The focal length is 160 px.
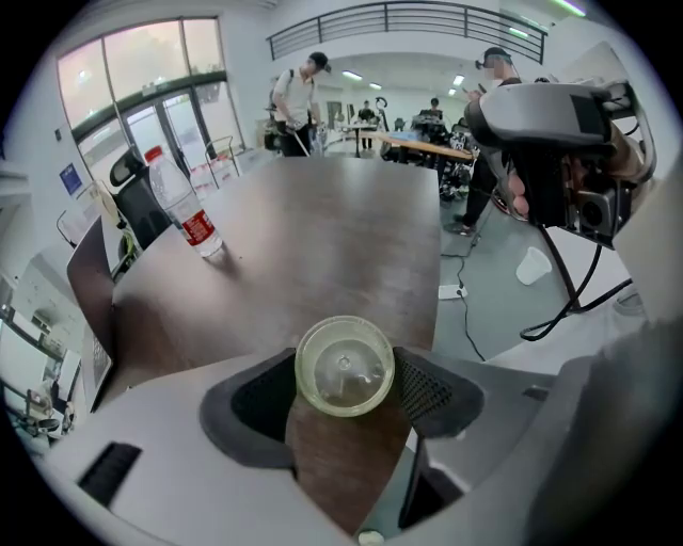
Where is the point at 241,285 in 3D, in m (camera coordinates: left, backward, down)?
(0.160, -0.228, 0.023)

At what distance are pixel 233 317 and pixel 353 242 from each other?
0.725 feet

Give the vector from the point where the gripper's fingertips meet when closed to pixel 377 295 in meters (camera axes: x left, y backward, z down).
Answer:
(-0.036, -0.100, -0.019)

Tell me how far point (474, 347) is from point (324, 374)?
1.244 m

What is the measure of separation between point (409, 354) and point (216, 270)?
32.3cm

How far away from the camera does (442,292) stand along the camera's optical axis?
1.112m

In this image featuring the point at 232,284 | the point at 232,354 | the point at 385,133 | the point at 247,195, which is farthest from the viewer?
the point at 385,133

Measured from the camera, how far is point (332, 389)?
3.12 inches

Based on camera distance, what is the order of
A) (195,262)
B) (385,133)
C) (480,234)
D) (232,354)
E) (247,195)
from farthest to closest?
(480,234) > (385,133) > (247,195) > (195,262) > (232,354)

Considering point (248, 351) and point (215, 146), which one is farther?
point (215, 146)

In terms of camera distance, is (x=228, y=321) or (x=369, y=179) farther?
(x=369, y=179)

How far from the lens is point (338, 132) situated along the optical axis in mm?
3604

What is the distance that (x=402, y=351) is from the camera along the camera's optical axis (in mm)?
80

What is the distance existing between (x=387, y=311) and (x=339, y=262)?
103 mm

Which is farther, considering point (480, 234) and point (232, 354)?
point (480, 234)

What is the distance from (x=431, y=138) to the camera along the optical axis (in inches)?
39.75

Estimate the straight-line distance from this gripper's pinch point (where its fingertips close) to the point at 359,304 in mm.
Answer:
94

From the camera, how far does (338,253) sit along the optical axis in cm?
26.1

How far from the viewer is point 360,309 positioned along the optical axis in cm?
19.9

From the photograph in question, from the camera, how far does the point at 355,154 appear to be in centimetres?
311.5

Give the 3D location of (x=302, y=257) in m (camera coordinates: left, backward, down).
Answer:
(0.068, -0.259, -0.021)

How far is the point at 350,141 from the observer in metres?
3.316

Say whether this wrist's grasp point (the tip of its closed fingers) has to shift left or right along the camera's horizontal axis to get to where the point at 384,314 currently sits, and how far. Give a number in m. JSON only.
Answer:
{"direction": "right", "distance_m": 0.042}

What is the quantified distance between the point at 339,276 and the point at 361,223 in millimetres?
135

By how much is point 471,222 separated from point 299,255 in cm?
202.2

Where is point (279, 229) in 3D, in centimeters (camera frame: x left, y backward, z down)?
(13.2, -31.0, -8.3)

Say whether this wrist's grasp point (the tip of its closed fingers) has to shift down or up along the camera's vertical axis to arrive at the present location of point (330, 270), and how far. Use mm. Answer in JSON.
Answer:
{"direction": "up", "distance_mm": 54}
